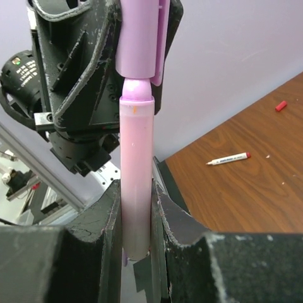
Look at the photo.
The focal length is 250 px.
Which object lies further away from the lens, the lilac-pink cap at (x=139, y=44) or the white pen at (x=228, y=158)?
The white pen
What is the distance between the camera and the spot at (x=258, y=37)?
70.1 centimetres
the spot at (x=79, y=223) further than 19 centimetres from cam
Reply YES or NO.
NO
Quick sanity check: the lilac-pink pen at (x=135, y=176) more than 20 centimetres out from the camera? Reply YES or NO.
NO
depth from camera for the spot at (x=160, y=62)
9.9 centimetres
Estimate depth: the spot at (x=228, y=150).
66.1 centimetres
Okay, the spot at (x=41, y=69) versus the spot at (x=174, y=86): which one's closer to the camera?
The spot at (x=41, y=69)
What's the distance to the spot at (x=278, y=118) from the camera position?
64.6 centimetres
